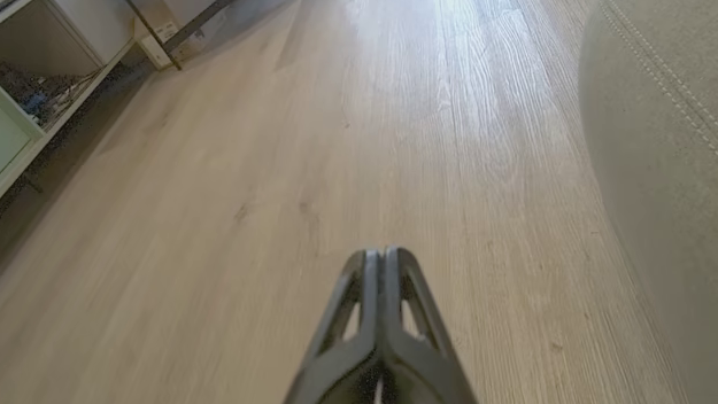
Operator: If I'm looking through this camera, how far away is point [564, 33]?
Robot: 106.0 cm
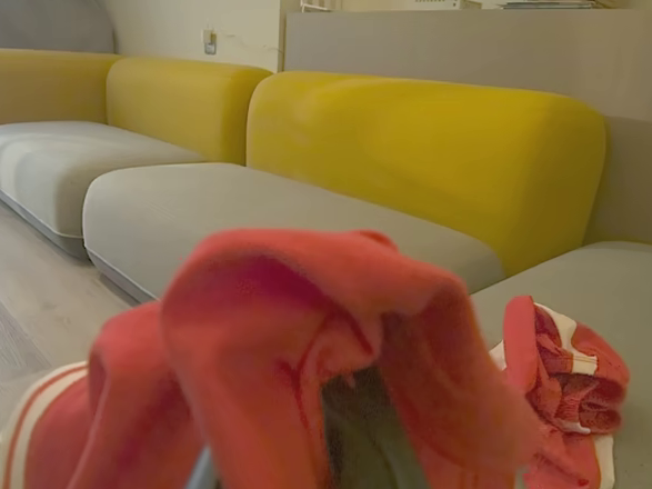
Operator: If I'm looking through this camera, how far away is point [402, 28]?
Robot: 177.8 cm
